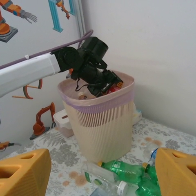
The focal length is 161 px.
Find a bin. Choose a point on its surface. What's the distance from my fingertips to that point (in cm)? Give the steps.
Where the fingertips would meet: at (102, 156), depth ≈ 9.4 cm
Bin: at (99, 127), depth ≈ 51.4 cm
Ahead = object depth − fingertip depth = 51.4 − 9.4 = 42.0 cm
Right of the fingertips ≈ -0.8 cm
Down from the fingertips ≈ 6.0 cm
Distance = √(ahead² + right² + down²) = √(42.0² + (-0.8)² + 6.0²) = 42.4 cm
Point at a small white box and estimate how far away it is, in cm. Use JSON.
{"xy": [63, 122], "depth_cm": 76.2}
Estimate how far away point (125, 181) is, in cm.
52.0
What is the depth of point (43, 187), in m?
0.09
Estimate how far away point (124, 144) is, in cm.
61.4
